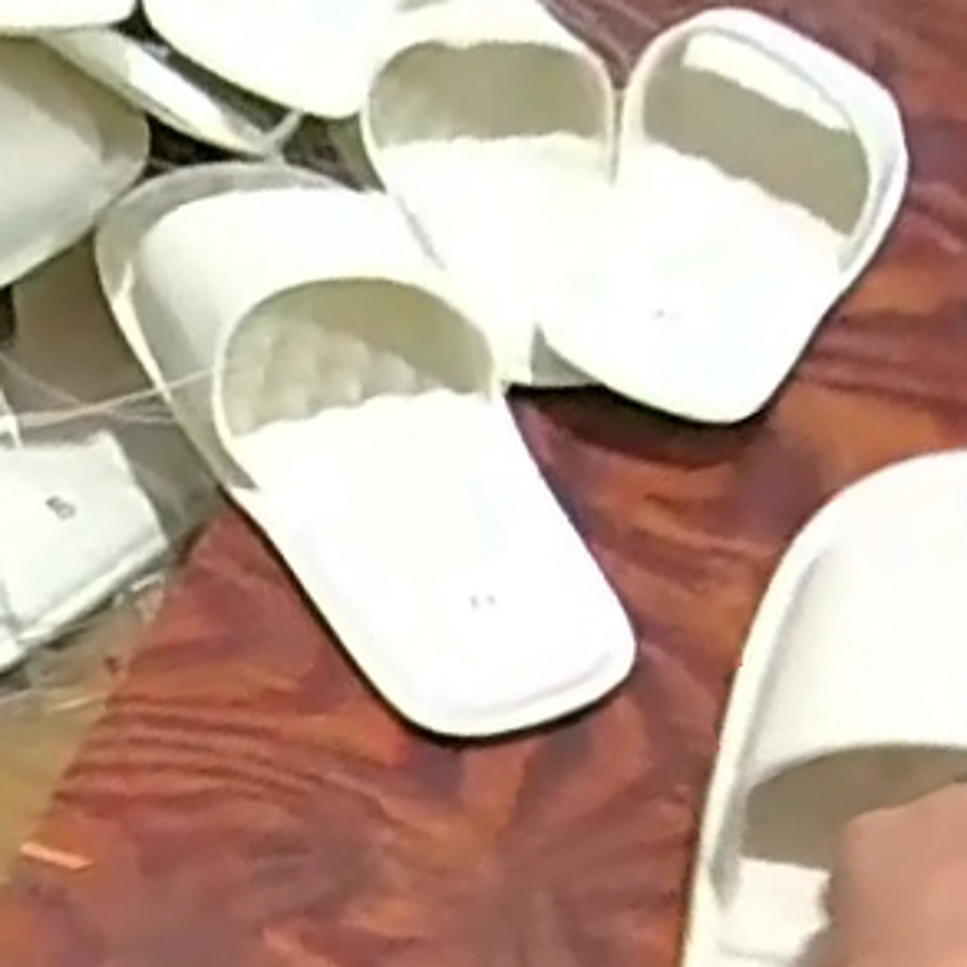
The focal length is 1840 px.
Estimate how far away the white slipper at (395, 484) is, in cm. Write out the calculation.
Opposite edges: (186, 168), (557, 723)
Real size parallel to the image plane ≈ 19.4 cm
Size in the image = √((557 - 186)² + (723 - 168)²) = 668 px
Depth = focal length · real size / size in the image = 1840 · 19.4 / 668 = 53.4 cm
